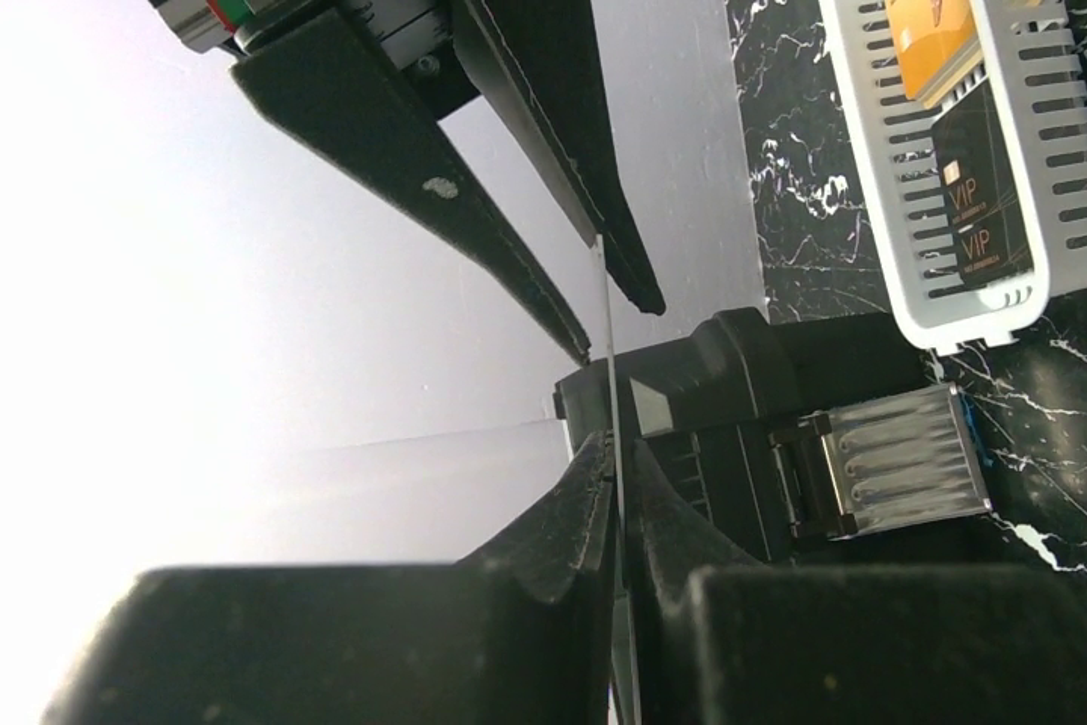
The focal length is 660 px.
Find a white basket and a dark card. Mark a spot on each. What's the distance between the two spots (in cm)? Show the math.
White basket: pixel (944, 316), depth ~ 29.9 cm
Dark card: pixel (985, 212), depth ~ 28.5 cm
Offset across the image ~ 4.6 cm
Depth offset = 29.9 - 28.5 = 1.4 cm
Straight-line distance = sqrt(offset across the image**2 + depth offset**2) = sqrt(4.6**2 + 1.4**2) = 4.8 cm
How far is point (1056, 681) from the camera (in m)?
0.030
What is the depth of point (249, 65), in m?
0.108
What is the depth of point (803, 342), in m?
0.361
